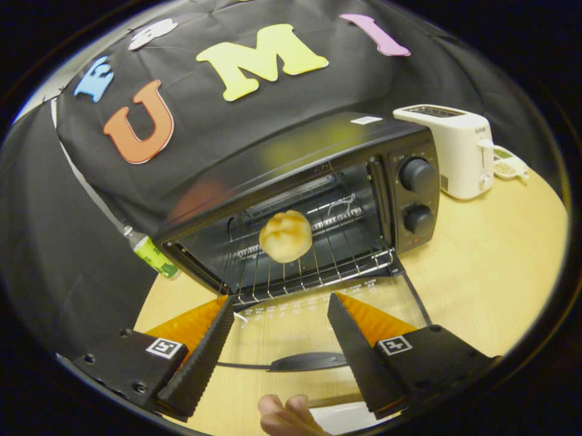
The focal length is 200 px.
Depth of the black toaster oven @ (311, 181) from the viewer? Approx. 16.1 centimeters.
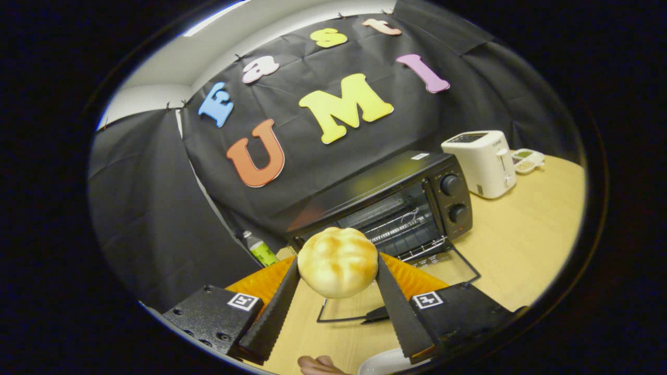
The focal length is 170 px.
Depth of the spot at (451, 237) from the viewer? Approx. 25.9 centimeters.
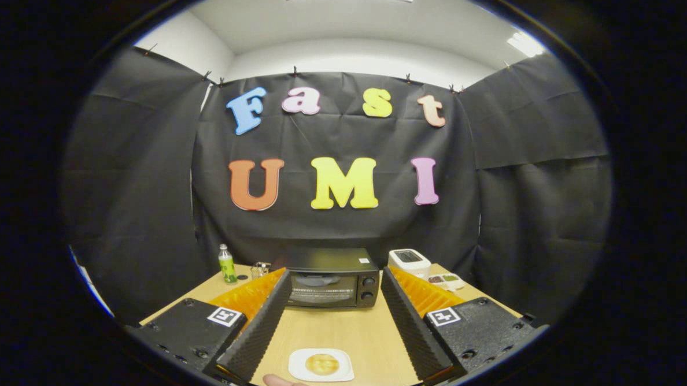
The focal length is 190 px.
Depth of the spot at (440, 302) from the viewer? Approx. 7.8 centimeters.
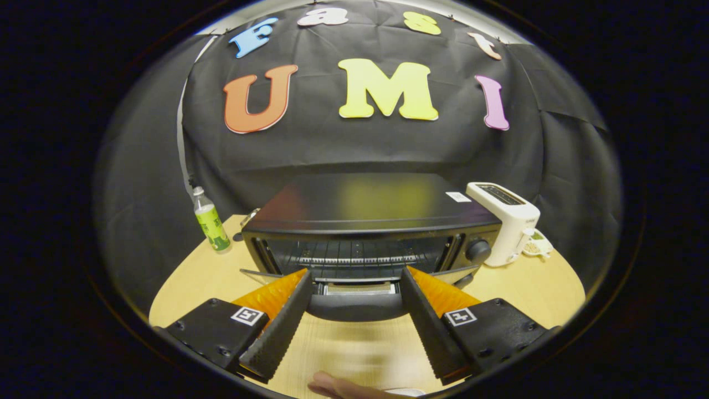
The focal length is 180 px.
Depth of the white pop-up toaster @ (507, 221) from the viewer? Approx. 25.7 centimeters.
